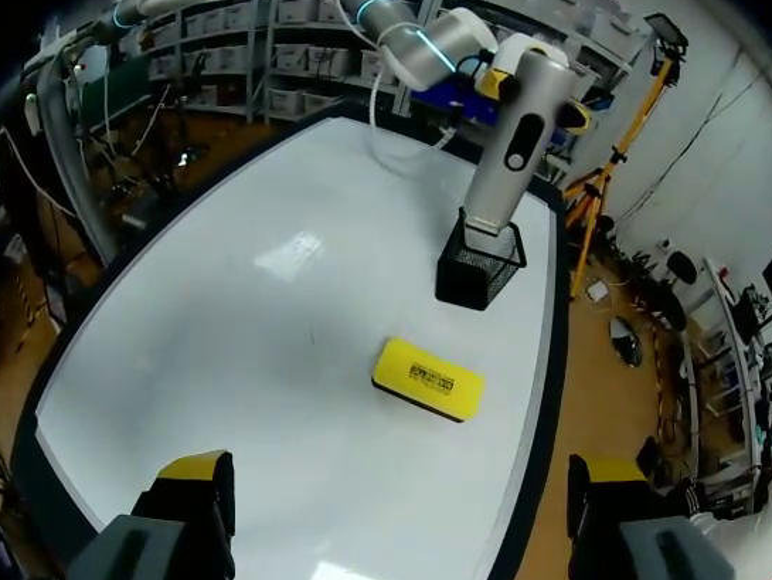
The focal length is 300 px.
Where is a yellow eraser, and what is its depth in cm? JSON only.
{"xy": [408, 372], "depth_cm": 29.1}
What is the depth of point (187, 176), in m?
1.484
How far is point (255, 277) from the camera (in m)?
0.332
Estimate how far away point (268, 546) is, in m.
0.198
